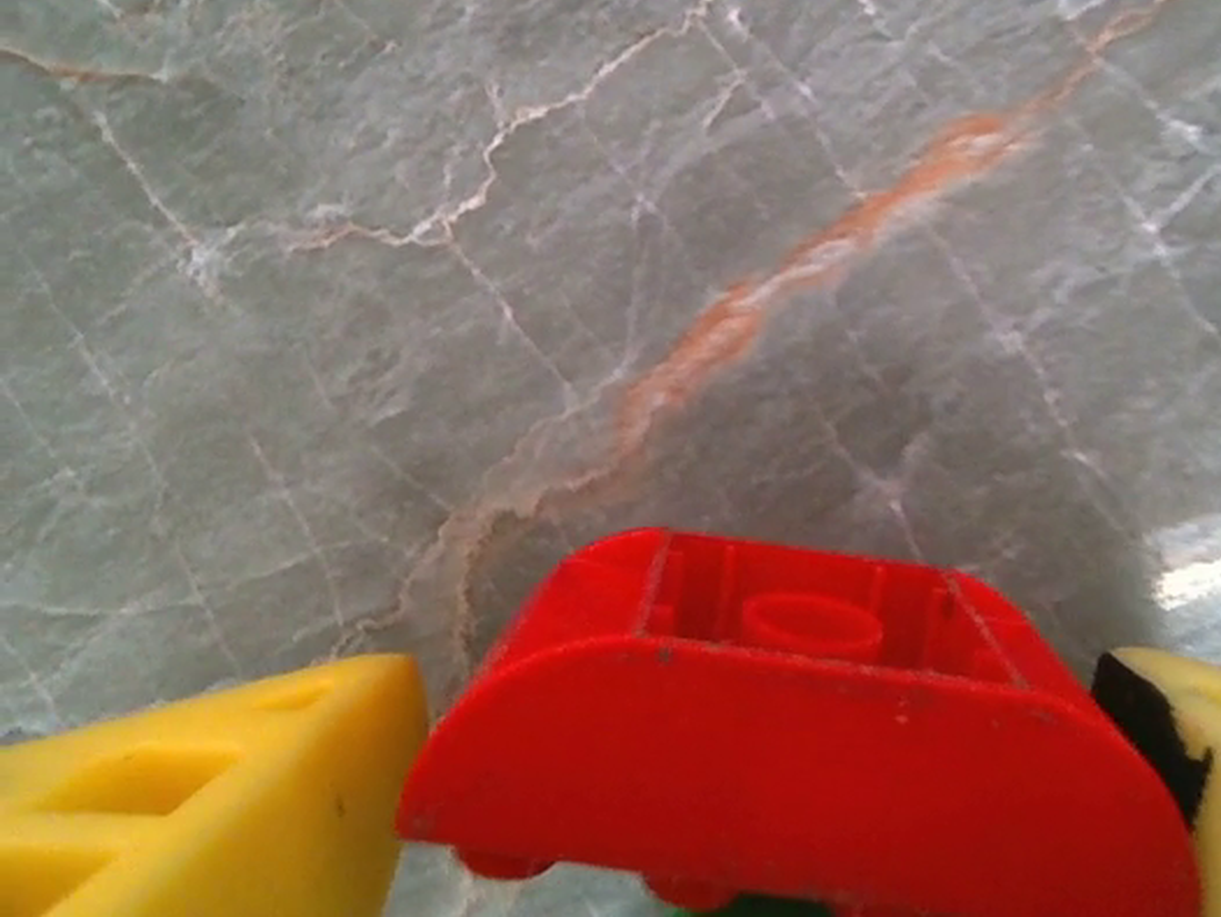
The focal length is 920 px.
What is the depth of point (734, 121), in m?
0.10
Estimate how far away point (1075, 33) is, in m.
0.10
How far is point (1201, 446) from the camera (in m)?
0.10
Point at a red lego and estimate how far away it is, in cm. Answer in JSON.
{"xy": [720, 718], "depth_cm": 6.3}
